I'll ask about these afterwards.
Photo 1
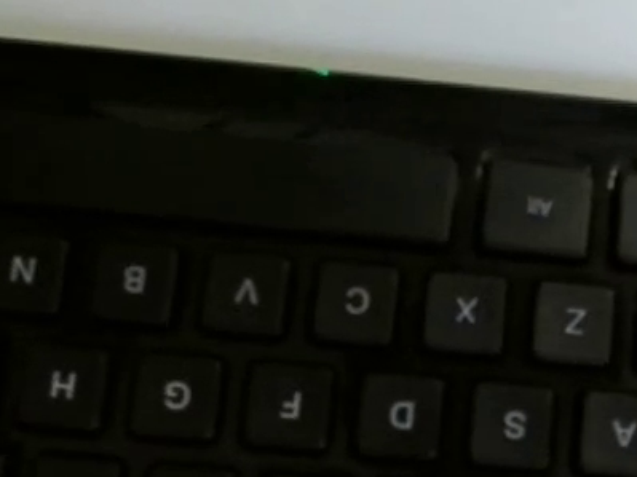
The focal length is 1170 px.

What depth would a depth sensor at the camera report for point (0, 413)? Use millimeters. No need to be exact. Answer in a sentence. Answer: Point (0, 413) sits 205 mm from the camera.
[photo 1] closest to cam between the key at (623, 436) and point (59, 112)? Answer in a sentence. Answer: Between point (59, 112) and the key at (623, 436), the nearer to the camera turns out to be the key at (623, 436).
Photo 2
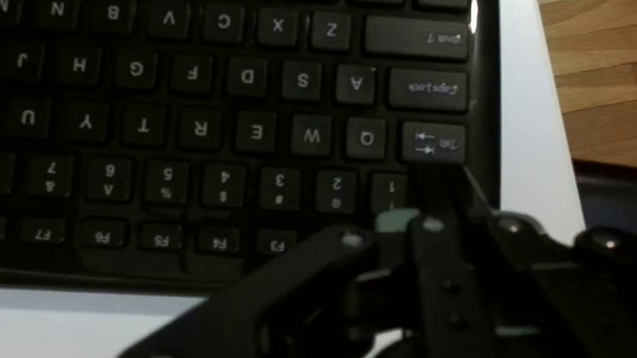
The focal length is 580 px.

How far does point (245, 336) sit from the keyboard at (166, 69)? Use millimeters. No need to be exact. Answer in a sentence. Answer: The distance of the keyboard at (166, 69) from point (245, 336) is about 129 mm.
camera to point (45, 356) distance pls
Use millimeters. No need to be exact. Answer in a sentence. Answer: In this image, the depth of point (45, 356) is roughly 212 mm.
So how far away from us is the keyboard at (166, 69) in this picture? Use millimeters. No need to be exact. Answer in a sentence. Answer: The camera is separated from the keyboard at (166, 69) by 199 mm.
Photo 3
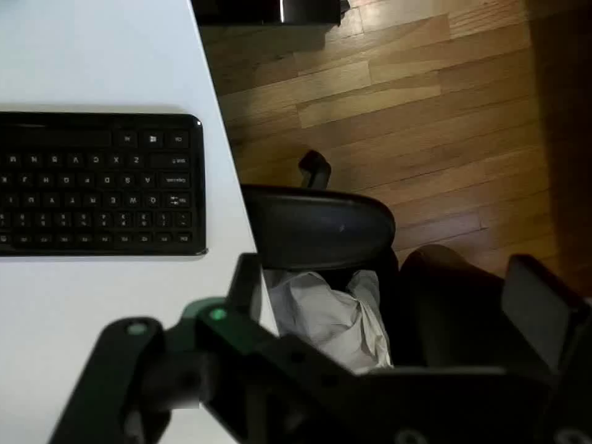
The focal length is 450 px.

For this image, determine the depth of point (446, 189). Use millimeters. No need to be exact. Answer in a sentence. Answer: The camera is separated from point (446, 189) by 1204 mm.
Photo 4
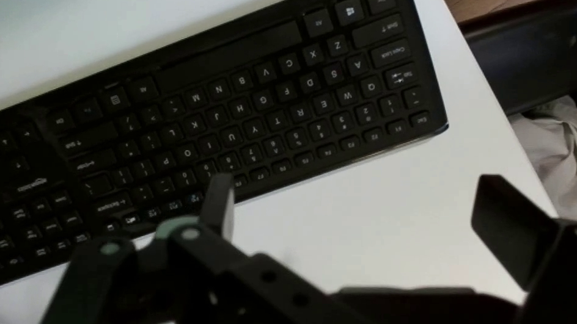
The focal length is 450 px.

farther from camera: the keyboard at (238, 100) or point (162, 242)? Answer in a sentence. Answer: Between the keyboard at (238, 100) and point (162, 242), the more distant from the lens is the keyboard at (238, 100).
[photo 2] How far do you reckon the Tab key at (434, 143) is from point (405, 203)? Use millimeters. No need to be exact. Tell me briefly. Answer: Straight-line distance, the Tab key at (434, 143) to point (405, 203): 23 mm.
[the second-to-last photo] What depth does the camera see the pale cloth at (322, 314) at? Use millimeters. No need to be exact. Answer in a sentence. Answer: The range from the camera to the pale cloth at (322, 314) is 671 mm.
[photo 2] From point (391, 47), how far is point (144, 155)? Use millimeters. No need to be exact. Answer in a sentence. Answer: The distance separating point (391, 47) and point (144, 155) is roughly 93 mm.
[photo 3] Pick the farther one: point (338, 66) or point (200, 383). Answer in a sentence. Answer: Out of point (338, 66) and point (200, 383), the one further from the camera is point (338, 66).
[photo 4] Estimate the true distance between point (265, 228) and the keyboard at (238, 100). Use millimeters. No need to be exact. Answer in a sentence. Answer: Between point (265, 228) and the keyboard at (238, 100), the distance is 125 mm.
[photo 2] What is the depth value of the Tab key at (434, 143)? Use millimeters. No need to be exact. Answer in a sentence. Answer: By my estimate, the Tab key at (434, 143) is 199 mm from the camera.
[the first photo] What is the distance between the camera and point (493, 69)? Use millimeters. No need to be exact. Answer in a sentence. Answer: The distance from the camera to point (493, 69) is 229 mm.
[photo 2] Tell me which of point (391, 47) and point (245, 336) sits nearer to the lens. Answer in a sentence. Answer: Of point (245, 336) and point (391, 47), the one nearer the lens is point (245, 336).
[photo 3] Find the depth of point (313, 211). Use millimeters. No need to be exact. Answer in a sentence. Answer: By my estimate, point (313, 211) is 523 mm from the camera.
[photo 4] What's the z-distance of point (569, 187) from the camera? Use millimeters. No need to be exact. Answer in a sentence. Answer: Looking through the camera, point (569, 187) is about 602 mm away.
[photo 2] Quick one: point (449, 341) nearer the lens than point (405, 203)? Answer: Yes
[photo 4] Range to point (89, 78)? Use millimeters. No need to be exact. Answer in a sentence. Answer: The camera's distance to point (89, 78) comes out to 336 mm.
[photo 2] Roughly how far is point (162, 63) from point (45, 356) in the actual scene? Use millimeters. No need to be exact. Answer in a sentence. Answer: Measured in 3D, the distance from point (162, 63) to point (45, 356) is 113 mm.
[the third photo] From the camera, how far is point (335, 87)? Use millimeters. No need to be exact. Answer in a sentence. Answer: The distance between the lens and point (335, 87) is 1134 mm.
